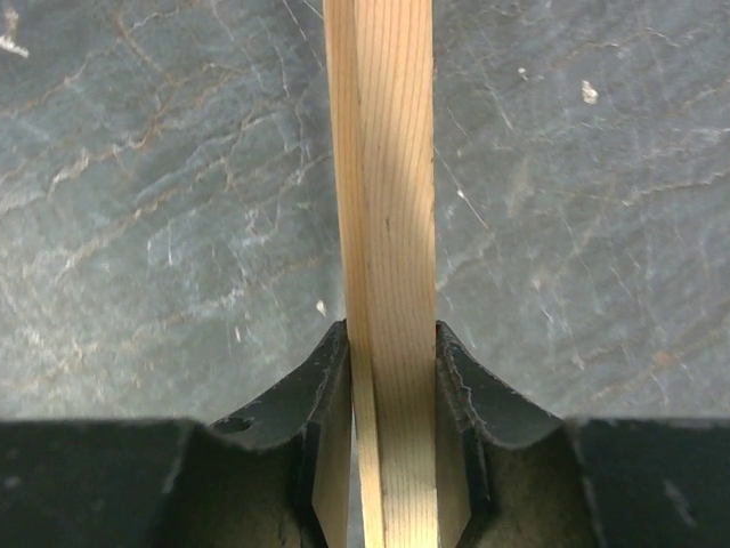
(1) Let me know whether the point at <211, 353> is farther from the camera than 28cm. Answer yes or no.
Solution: no
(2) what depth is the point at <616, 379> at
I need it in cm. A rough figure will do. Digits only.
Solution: 26
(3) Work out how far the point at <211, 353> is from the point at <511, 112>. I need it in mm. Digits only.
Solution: 151
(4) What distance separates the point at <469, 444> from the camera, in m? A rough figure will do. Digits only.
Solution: 0.07
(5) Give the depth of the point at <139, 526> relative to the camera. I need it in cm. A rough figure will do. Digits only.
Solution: 3
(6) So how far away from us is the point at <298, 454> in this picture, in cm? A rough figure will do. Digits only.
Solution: 6
